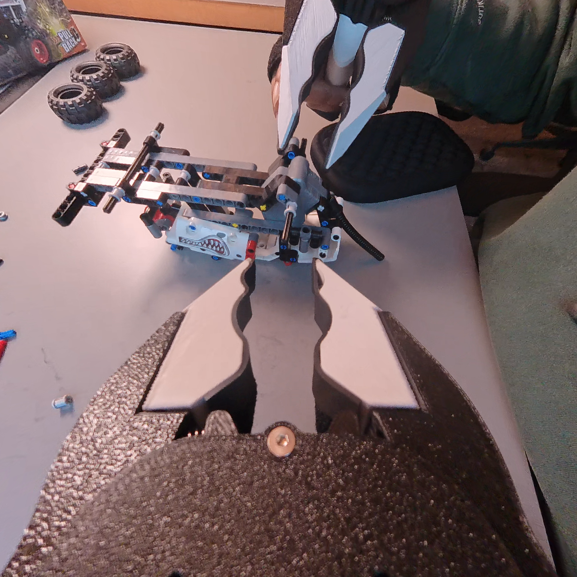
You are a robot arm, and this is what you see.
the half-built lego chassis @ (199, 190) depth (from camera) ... 0.17 m
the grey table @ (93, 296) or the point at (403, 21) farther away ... The grey table @ (93, 296)
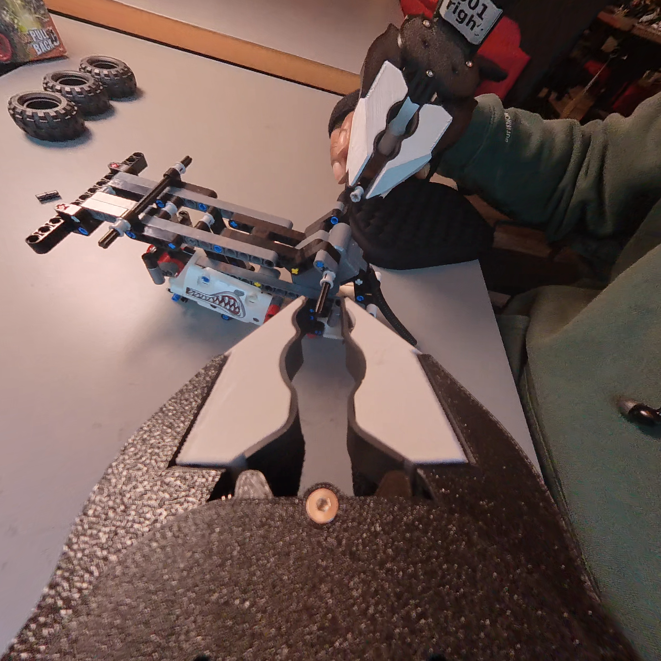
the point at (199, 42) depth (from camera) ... 0.44 m
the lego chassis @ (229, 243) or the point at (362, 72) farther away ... The point at (362, 72)
